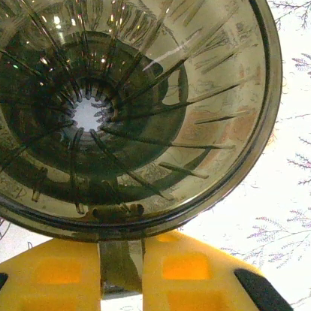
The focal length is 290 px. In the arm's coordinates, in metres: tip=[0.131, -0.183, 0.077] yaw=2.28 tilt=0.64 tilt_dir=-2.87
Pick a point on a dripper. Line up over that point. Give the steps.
Dripper: pixel (90, 95)
Spot straight below the gripper: (120, 239)
Offset right in the image ≈ 0.002 m
Offset up in the image ≈ 0.060 m
Image right, in the arm's axes = (cos(yaw), sin(yaw)) = (cos(2.28), sin(2.28)) = (-0.651, 0.759)
Image up, in the arm's axes = (-sin(yaw), cos(yaw)) = (-0.759, -0.651)
Move = offset right * image right + offset up * image up = 0.002 * (-0.651, 0.759) + 0.060 * (-0.759, -0.651) = (-0.047, -0.038) m
New position = tip + move = (0.131, -0.183) + (-0.047, -0.038) = (0.084, -0.221) m
Distance to move = sqrt((-0.047)^2 + (-0.038)^2) = 0.060 m
Lined up already (within 0.02 m)? 0.060 >= 0.02, so no
